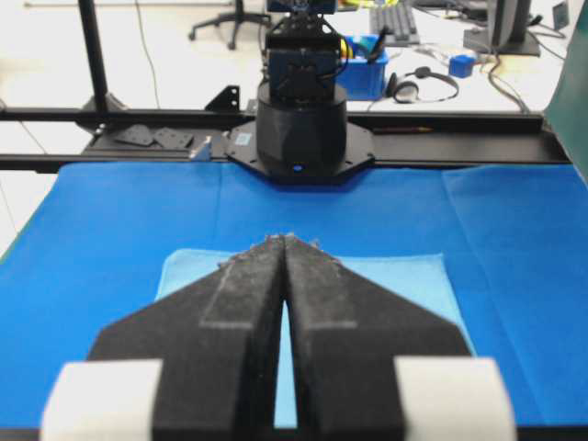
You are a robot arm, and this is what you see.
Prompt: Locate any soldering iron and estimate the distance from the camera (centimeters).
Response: No soldering iron in view.

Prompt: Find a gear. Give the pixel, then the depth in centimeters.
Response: Not in frame.

Prompt: What distance is the towel seen at (404, 277) from the camera at in centimeters? Leave out the unit.
Response: 59.4

Prompt: Do you have the black frame rail in sight?
Response: Yep.

